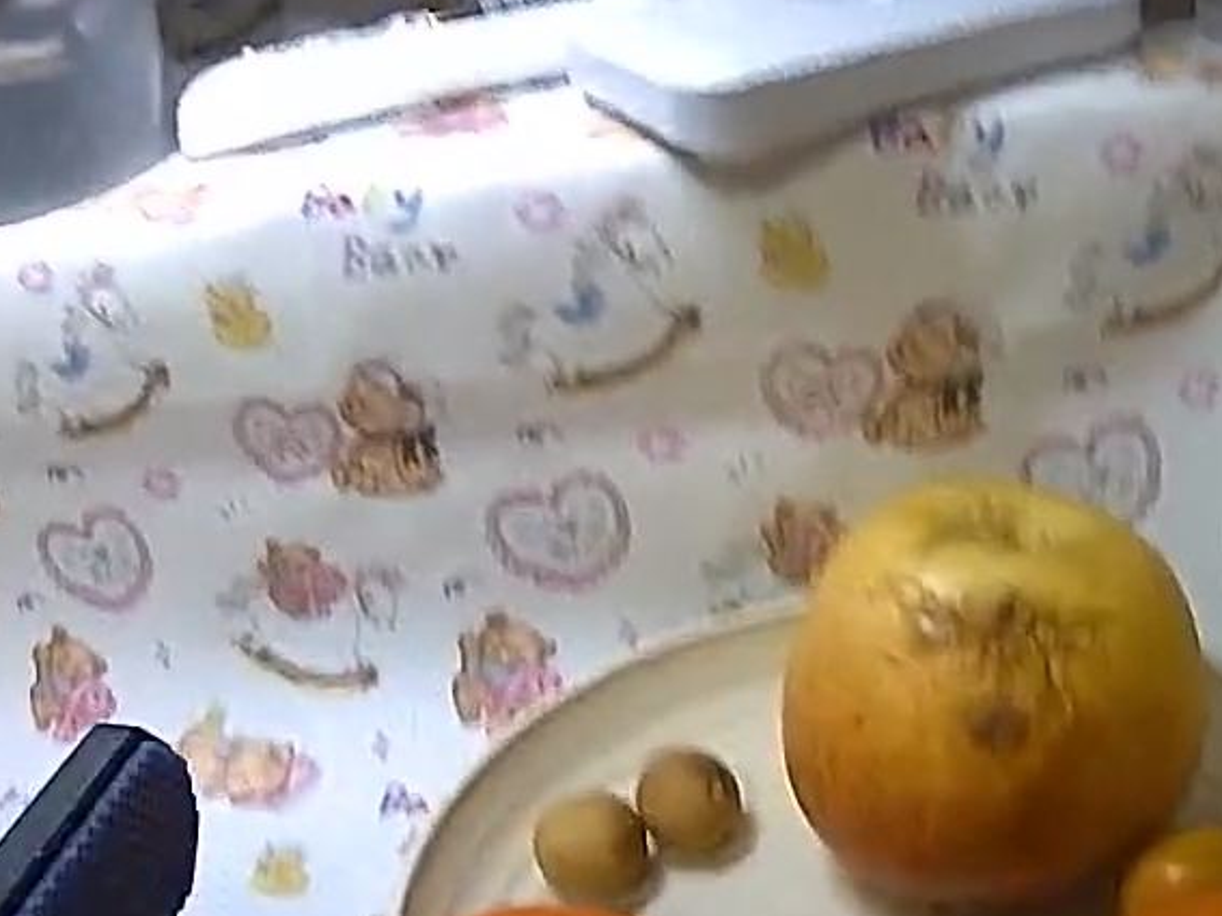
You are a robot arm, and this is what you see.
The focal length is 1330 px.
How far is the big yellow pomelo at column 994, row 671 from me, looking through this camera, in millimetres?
Depth: 226 millimetres.
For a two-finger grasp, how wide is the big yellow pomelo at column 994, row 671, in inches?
I'd estimate 3.2 inches.
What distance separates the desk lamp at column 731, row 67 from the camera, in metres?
0.270 metres.
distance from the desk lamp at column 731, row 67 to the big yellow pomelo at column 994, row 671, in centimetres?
approx 13.2 centimetres
